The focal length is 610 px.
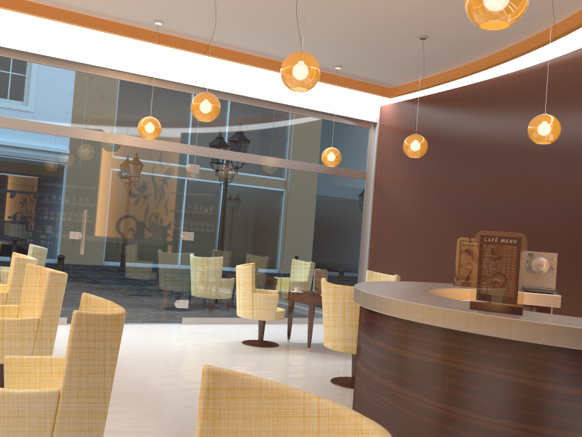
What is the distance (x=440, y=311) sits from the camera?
10.3 feet

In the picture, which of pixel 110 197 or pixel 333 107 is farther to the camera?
pixel 333 107

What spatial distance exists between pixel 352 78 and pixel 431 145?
1647mm

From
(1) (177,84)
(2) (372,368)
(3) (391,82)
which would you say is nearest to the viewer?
(2) (372,368)

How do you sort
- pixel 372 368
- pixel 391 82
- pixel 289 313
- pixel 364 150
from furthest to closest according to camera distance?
pixel 364 150 > pixel 391 82 > pixel 289 313 > pixel 372 368

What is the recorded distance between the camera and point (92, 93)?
8.14 m

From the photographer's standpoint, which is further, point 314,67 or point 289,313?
point 289,313

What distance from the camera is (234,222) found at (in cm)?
927

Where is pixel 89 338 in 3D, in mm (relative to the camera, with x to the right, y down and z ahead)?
(-878, 521, 2604)

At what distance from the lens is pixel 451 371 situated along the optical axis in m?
3.13

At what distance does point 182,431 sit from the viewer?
417 centimetres

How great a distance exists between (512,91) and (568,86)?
980 millimetres

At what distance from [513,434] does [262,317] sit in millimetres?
4786

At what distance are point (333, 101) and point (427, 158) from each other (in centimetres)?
184

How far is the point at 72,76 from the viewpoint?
26.3ft

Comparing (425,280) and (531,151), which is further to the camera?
(425,280)

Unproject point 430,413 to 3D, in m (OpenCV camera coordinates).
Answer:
(0.73, 1.02, 3.21)

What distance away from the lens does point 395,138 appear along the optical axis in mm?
10181

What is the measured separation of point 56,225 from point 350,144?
4982 mm

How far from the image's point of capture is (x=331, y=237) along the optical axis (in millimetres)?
10214

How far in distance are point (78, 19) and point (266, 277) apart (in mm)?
4601

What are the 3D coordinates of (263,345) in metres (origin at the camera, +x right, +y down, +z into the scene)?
(-0.35, 1.61, 7.67)

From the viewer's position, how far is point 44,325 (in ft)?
14.4
